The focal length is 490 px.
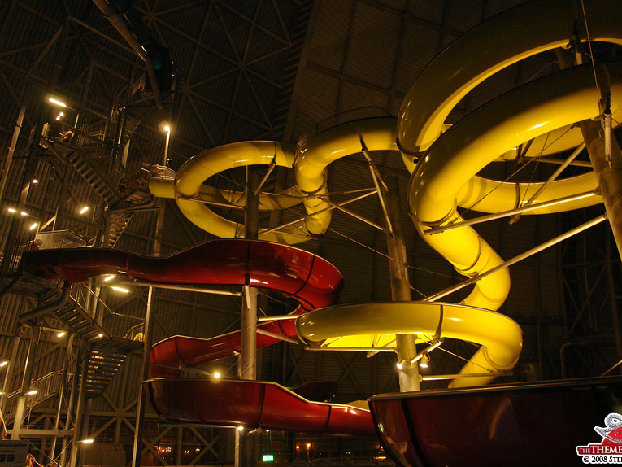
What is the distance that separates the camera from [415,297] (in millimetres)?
22964

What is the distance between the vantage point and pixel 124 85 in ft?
64.5

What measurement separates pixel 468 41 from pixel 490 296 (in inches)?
272

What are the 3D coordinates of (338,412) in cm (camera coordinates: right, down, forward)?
(58, 369, 1005)

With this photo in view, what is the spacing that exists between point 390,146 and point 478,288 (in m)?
4.11

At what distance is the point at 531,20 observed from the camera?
5615 mm

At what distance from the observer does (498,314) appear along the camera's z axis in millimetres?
8218

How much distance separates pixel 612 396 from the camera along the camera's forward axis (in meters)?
2.69

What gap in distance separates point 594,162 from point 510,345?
4485 millimetres

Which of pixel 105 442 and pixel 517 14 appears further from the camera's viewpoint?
pixel 105 442

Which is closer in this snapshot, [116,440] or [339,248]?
[116,440]

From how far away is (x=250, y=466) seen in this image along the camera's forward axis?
9447 mm

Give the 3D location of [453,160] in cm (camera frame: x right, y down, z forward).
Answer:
(176, -90, 592)

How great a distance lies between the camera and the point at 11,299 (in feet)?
55.4

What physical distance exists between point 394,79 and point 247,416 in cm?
1566

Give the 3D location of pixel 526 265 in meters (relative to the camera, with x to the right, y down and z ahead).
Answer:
(10.04, 1.49, 22.27)

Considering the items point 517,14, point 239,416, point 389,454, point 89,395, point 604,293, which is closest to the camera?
point 389,454

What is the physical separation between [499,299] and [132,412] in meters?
14.4

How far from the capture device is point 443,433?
10.3ft

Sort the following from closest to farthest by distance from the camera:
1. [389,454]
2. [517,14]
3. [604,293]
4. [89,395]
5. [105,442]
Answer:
[389,454]
[517,14]
[89,395]
[105,442]
[604,293]

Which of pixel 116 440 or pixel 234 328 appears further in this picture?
pixel 234 328

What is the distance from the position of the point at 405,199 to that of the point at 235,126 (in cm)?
814

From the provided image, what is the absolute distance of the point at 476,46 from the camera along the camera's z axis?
585 centimetres
